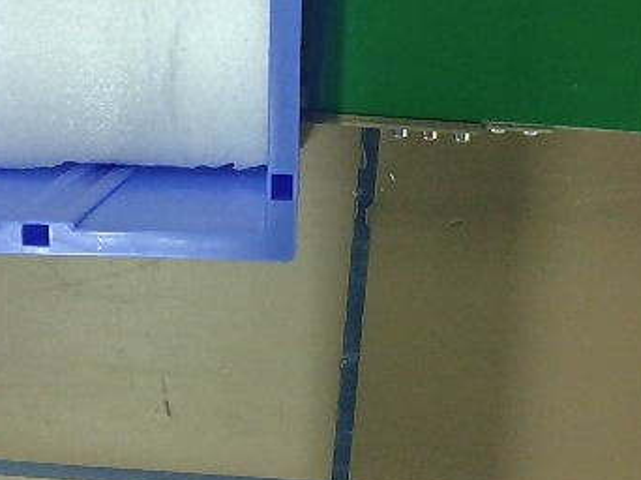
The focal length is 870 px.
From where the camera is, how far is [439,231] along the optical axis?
0.471 meters

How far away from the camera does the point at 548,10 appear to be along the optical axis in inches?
15.30

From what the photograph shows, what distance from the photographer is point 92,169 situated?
1.368 ft

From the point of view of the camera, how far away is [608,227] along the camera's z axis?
472 millimetres

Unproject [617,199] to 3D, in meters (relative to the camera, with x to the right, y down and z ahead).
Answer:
(0.158, -0.022, 0.468)

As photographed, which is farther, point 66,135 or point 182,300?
point 182,300

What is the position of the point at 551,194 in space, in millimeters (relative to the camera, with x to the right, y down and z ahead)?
(123, -25, 467)

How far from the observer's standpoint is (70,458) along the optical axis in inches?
19.68

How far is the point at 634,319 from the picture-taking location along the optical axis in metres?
0.486

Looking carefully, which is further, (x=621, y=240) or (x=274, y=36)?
(x=621, y=240)

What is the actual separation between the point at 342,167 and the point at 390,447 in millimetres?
164

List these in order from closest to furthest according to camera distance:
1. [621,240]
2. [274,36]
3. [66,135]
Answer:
1. [274,36]
2. [66,135]
3. [621,240]

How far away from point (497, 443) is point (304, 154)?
19.9cm

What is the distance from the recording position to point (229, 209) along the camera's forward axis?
365mm

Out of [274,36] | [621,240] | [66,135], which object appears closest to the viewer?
[274,36]

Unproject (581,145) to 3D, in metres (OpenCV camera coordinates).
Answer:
(0.137, -0.050, 0.460)

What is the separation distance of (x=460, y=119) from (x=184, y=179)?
5.17 inches

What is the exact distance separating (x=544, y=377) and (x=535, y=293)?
0.050 m

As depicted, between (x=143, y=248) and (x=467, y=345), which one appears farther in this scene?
(x=467, y=345)

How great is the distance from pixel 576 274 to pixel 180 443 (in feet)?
0.789

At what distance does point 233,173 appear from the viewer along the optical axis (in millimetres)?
421

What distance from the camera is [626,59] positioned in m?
0.392

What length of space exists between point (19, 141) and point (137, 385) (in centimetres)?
15.6
